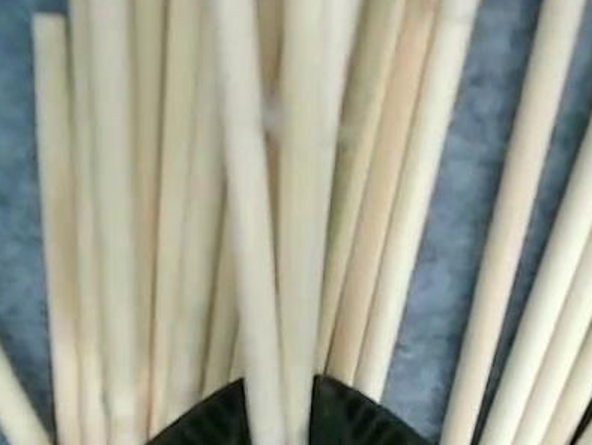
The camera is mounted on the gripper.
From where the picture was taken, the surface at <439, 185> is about 11cm away.
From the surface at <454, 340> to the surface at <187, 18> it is 7cm.
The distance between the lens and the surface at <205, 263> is 12cm.
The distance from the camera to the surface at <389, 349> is 12cm.
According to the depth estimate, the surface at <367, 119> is 11cm from the camera.
